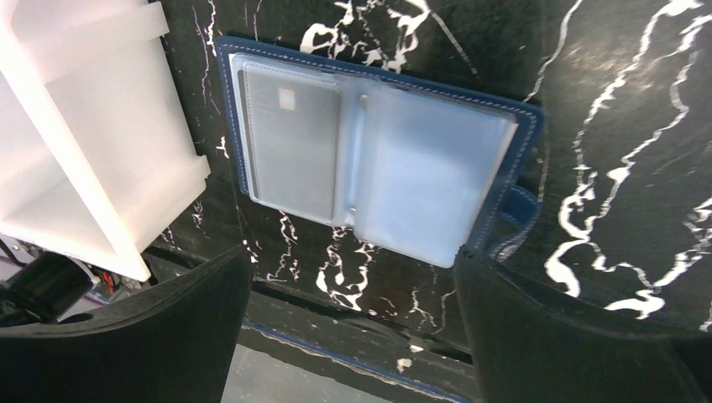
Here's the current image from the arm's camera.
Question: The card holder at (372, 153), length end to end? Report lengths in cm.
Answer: 15.1 centimetres

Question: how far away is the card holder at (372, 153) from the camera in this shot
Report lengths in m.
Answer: 0.184 metres

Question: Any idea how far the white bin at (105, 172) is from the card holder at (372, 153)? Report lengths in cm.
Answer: 13.6 centimetres

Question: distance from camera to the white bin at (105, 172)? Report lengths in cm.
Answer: 18.4 centimetres

